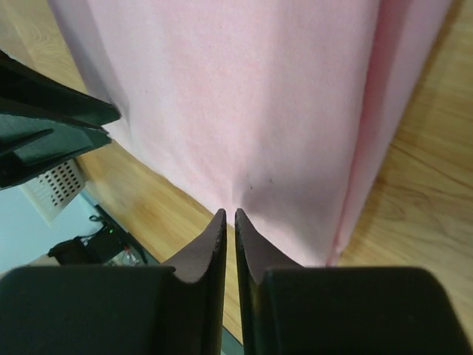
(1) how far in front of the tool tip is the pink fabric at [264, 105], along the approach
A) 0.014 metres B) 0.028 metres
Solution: A
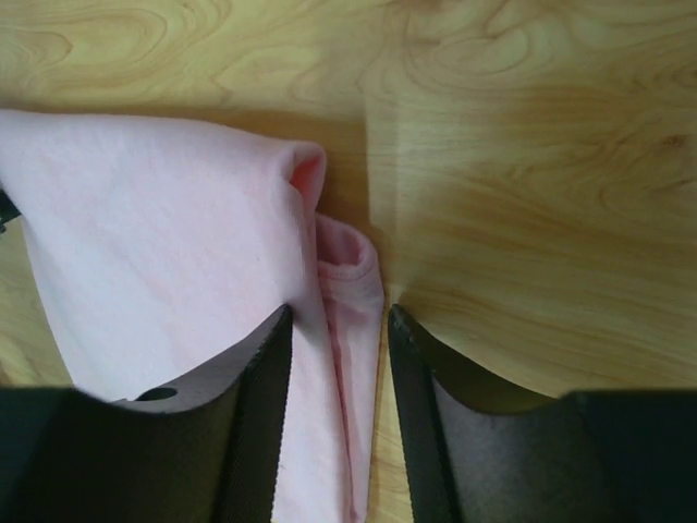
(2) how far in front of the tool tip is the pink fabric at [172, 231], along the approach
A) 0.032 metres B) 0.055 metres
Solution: A
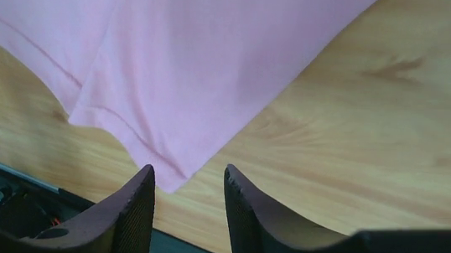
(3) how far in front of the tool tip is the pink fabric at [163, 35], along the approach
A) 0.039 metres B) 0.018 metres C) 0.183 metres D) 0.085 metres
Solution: D
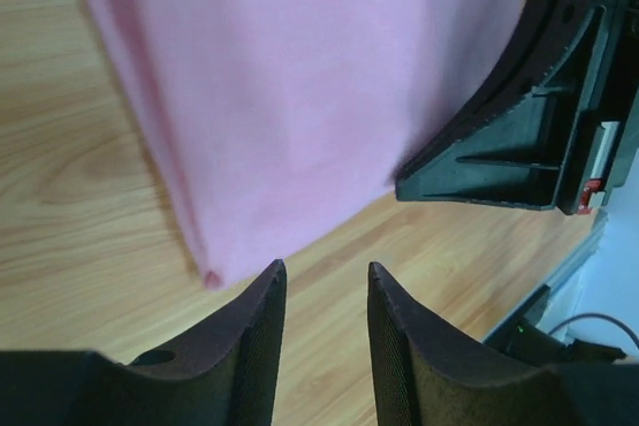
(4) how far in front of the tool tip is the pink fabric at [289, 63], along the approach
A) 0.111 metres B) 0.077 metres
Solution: B
